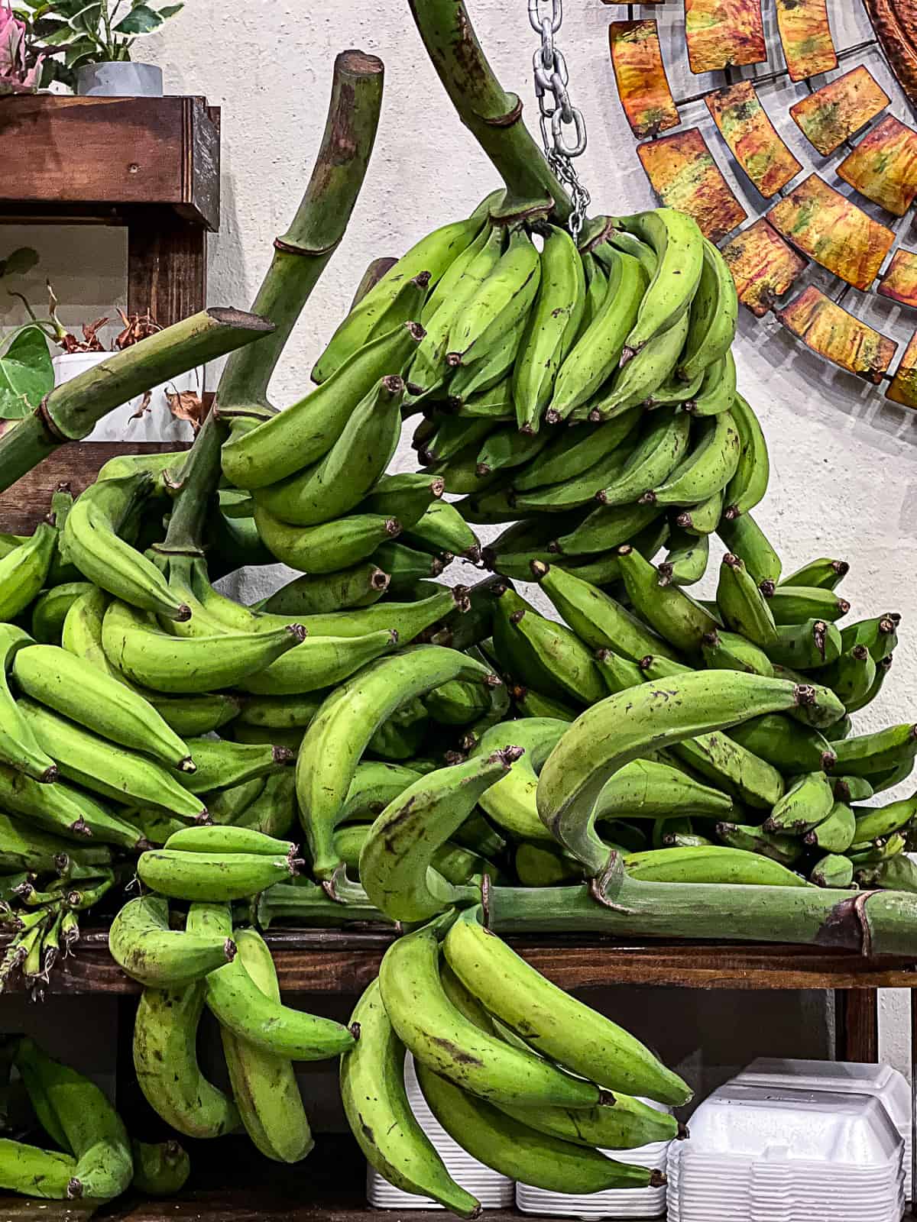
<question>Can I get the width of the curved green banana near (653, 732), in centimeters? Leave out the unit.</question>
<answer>5.4</answer>
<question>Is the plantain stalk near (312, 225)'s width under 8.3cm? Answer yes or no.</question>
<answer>yes</answer>
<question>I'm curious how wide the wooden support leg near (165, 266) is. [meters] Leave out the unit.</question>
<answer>0.097</answer>
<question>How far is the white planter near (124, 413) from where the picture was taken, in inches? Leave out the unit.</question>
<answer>102.5</answer>
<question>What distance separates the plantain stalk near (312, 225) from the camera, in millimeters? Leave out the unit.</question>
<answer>2244</answer>
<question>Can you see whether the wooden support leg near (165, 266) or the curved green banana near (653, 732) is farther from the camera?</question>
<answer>wooden support leg</answer>
